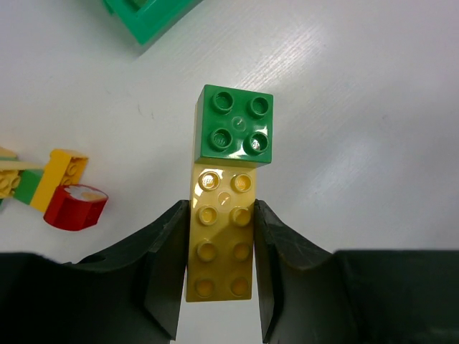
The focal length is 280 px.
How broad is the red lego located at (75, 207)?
~5.0 centimeters.
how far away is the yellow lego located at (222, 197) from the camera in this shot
~13.3 centimeters.
